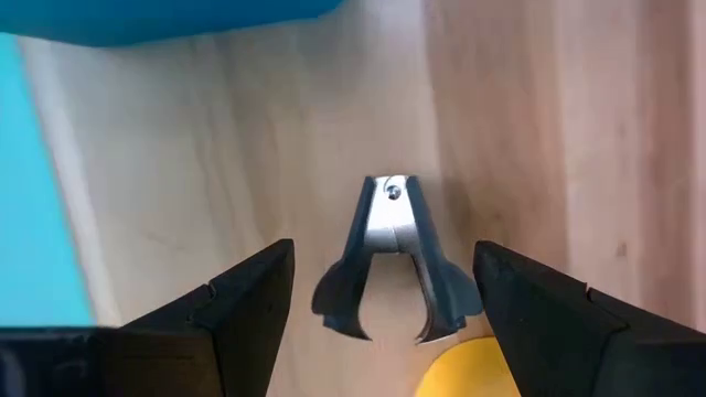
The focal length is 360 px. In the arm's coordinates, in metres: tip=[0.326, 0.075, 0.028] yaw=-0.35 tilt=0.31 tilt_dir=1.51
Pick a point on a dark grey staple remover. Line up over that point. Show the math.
Dark grey staple remover: at (393, 225)
Where the gripper would land: (388, 258)
Error right in the image: about 0.002 m
Error up in the image: about 0.010 m
Image right, in the arm's axes = (cos(yaw), sin(yaw)) = (cos(-0.35), sin(-0.35)) = (0.939, -0.343)
Image up, in the arm's axes = (-sin(yaw), cos(yaw)) = (0.343, 0.939)
Move = error right * image right + error up * image up = 0.002 * (0.939, -0.343) + 0.010 * (0.343, 0.939) = (0.005, 0.009) m
Target = tip + move = (0.326, 0.075) + (0.005, 0.009) = (0.331, 0.084) m
Length of the move = sqrt(0.005^2 + 0.009^2) = 0.010 m
Lined up to begin with (within 0.02 m)? 0.010 < 0.02, so yes
